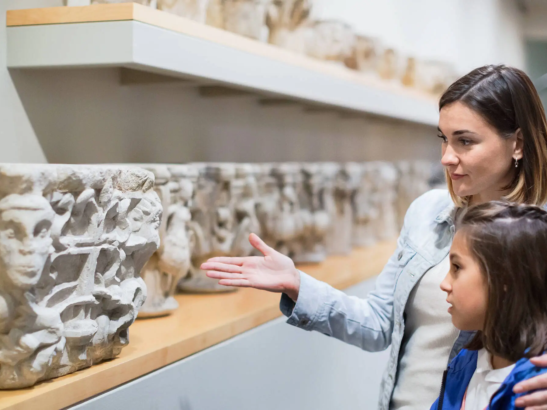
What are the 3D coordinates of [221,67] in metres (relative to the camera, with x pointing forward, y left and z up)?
(2.41, 0.17, 0.46)

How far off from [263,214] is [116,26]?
1317 millimetres

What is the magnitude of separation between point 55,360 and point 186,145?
1654 mm

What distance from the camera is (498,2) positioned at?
29.5 ft

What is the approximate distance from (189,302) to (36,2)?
44.5 inches

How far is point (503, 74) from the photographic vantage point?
4.97 ft

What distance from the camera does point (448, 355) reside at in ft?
5.21

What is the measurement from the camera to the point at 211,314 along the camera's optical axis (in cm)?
231

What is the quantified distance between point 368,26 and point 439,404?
14.5ft

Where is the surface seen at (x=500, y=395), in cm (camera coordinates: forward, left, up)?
(121, -38, -32)

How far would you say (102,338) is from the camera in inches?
67.4

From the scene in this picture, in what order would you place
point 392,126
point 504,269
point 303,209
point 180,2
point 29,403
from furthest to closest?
point 392,126 > point 303,209 > point 180,2 > point 29,403 > point 504,269

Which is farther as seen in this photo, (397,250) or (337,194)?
(337,194)

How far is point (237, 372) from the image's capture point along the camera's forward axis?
216cm

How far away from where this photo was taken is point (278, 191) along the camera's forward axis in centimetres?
320

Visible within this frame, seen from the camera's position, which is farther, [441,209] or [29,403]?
[441,209]

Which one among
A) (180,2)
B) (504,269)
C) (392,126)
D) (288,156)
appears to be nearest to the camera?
(504,269)

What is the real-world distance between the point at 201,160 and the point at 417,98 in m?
1.94

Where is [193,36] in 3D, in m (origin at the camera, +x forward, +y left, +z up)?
(2.24, 0.25, 0.53)

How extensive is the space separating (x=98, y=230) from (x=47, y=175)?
0.24 meters

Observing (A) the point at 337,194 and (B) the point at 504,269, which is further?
(A) the point at 337,194

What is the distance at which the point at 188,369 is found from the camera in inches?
76.3

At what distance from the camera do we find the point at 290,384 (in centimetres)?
247
